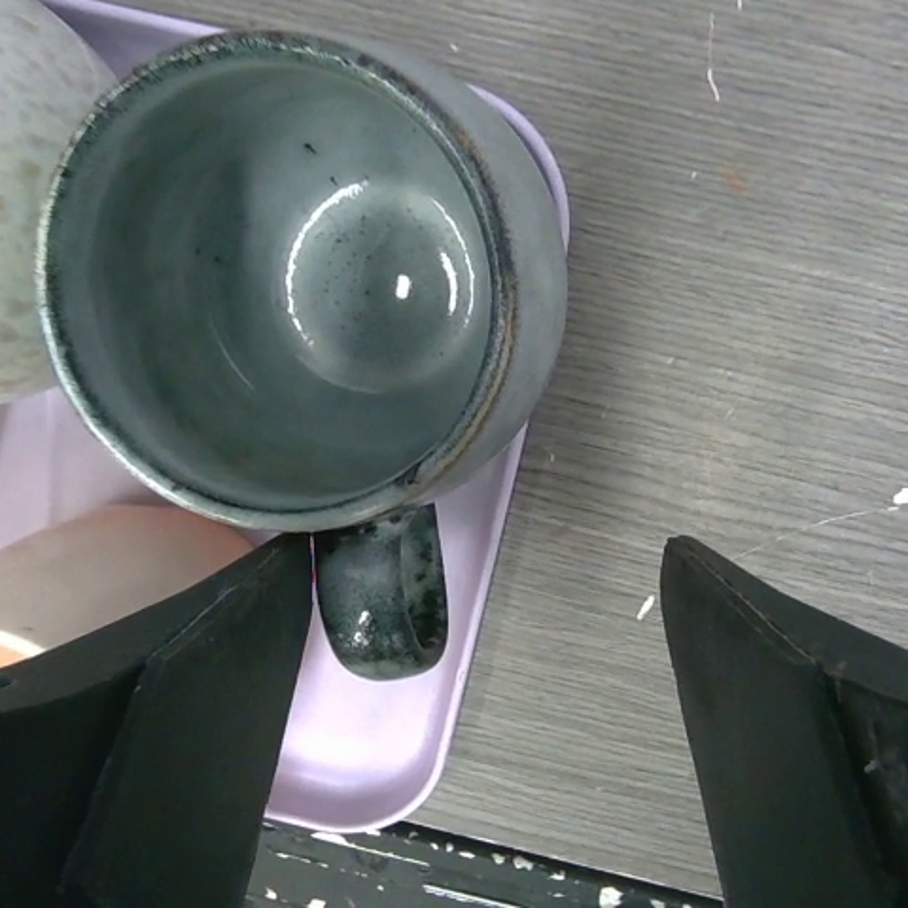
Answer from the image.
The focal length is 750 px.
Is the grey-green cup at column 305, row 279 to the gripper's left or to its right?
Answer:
left
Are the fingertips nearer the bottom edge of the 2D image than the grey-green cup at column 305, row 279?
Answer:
yes
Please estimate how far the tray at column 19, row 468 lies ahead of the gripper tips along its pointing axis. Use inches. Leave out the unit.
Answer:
2.3
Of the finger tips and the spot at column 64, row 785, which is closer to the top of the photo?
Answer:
the finger tips
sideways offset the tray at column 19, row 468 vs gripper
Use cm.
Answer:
left by 14.1
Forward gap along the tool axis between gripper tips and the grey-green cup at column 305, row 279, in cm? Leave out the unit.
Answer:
6.2
